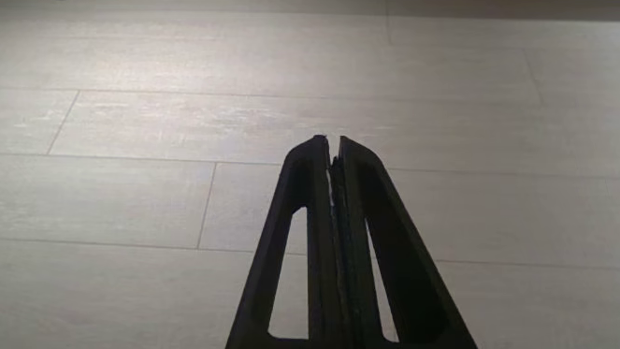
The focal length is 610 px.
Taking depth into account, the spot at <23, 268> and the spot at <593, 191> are 37.0 in apart.
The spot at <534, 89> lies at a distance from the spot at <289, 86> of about 19.4 in.
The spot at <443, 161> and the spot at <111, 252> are 23.2 in apart.
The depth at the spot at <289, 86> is 49.2 in.
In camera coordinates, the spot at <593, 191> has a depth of 41.3 in.
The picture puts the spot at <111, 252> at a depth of 37.1 in.
